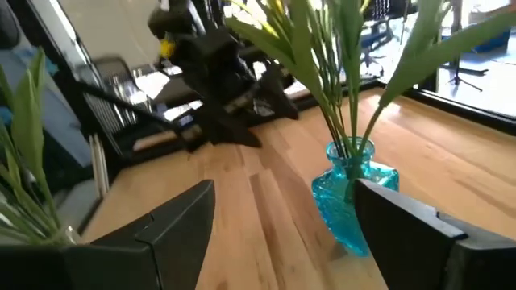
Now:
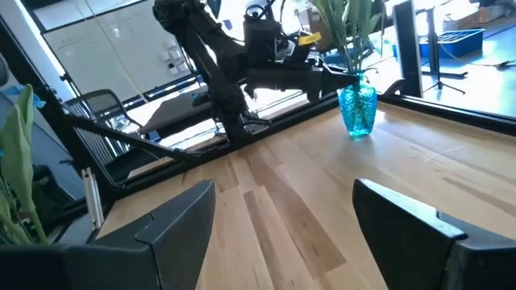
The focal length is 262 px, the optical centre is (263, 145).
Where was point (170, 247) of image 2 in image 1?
on the gripper
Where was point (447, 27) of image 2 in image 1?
[473, 20]
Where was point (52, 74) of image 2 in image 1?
[63, 36]
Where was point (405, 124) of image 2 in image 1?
[420, 120]
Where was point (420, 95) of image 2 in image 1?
[436, 90]
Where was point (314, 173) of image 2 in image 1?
[322, 162]
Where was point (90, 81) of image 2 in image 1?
[101, 45]
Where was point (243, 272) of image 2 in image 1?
[244, 254]
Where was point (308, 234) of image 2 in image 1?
[312, 223]
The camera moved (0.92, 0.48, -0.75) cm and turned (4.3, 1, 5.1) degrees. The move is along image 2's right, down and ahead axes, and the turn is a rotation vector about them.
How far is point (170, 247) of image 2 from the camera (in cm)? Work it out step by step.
In image 1: it moves with the camera, so can't triangulate
Estimated depth: about 6.7 cm
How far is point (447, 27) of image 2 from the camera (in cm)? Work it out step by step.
In image 1: (473, 20)
Lens distortion: small
With the camera's turn undone = (473, 20) rotated by (-4.3, -1, -5.1) degrees = (448, 28)
Shift in x = 448 - 447 = 1 px, too small to triangulate
Estimated depth: about 372.3 cm
